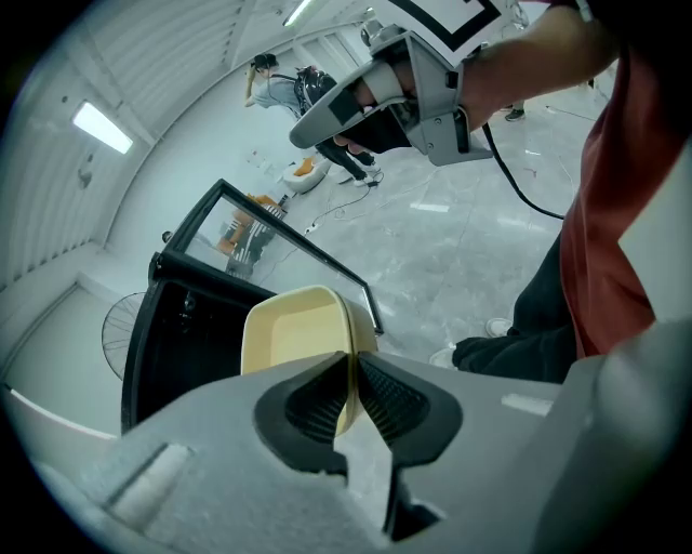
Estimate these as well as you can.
How far back from the lens is point (439, 294) (centimetres)? Round it.
Answer:
87 centimetres
Between point (353, 224) and point (467, 179), how far is it (centimetres)? Round it.
Answer:
109 centimetres
Estimate the distance between the camera and point (353, 224). [centimetres] Round it.
Answer:
156 centimetres
Determine the distance from point (348, 223) to point (439, 294). [centimetres] Round it.
Answer:
110 centimetres
How far into the scene is point (411, 276), counting from the camera (centimetres)? Round it.
Answer:
102 centimetres
Where along the depth axis is point (285, 250), counting from the camera (centimetres)? Round it.
Answer:
65 centimetres
Is point (348, 223) in excess of 90 centimetres from the lens?
Answer:
yes
